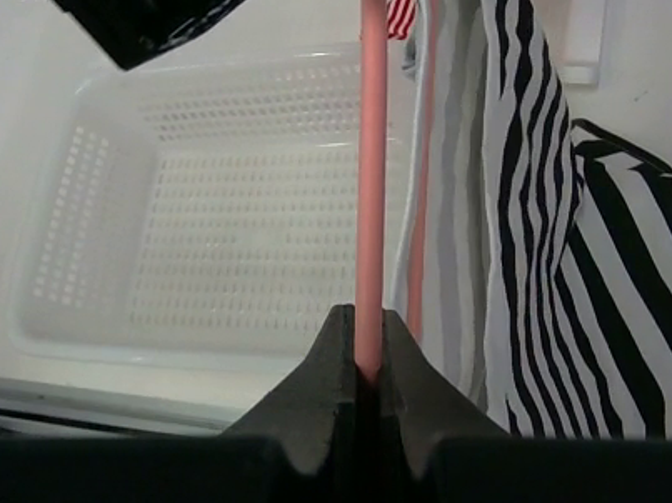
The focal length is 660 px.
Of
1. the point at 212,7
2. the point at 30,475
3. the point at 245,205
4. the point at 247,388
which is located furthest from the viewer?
the point at 245,205

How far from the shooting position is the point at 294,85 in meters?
0.56

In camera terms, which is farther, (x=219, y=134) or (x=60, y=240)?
(x=219, y=134)

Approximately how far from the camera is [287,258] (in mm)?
597

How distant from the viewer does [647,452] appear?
0.108 ft

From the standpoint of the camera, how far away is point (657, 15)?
0.55 metres

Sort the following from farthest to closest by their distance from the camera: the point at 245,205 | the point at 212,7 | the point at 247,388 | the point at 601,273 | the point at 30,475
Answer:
the point at 245,205, the point at 247,388, the point at 601,273, the point at 212,7, the point at 30,475

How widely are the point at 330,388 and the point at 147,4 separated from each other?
0.10 m

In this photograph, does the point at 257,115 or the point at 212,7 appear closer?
the point at 212,7

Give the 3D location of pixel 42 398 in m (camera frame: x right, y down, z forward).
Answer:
(-0.281, 0.141, 0.645)

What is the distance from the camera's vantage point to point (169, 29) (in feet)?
0.51

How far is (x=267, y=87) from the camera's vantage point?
569mm

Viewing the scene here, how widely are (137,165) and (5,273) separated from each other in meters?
0.19

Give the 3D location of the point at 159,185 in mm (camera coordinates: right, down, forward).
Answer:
(-178, -67, 671)

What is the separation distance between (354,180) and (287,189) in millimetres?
66

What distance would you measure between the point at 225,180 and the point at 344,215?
133 millimetres

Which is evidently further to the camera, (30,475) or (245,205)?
(245,205)

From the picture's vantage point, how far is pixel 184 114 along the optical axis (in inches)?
24.59

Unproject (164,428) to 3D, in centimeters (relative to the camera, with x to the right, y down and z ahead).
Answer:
(-15.1, 15.7, 59.0)

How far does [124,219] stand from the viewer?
65.3 centimetres

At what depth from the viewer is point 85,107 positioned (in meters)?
0.61

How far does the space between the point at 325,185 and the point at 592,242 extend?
0.24 m

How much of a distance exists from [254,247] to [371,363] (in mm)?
513
